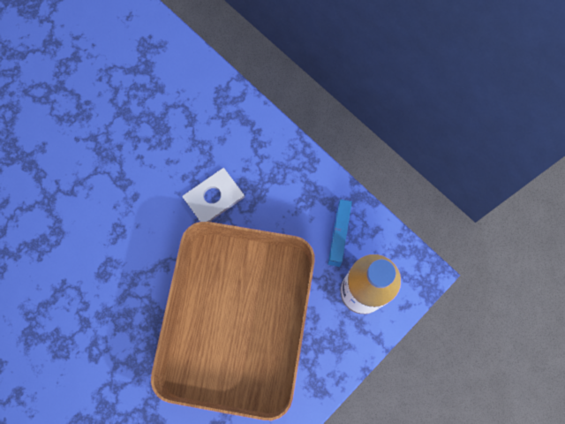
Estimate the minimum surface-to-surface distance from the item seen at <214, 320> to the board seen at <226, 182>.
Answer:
1.1 centimetres
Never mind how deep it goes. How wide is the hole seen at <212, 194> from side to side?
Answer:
2.7 centimetres
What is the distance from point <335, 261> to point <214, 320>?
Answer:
18.4 centimetres
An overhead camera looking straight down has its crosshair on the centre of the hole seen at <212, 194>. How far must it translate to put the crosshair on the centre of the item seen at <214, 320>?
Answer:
18.3 centimetres
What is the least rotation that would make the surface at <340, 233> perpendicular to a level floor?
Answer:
90°
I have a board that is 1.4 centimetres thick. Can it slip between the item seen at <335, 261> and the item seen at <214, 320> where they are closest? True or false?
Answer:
true
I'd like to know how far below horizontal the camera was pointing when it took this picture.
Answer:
75°
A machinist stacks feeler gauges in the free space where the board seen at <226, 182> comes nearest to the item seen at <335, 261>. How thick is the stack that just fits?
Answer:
13.6 centimetres
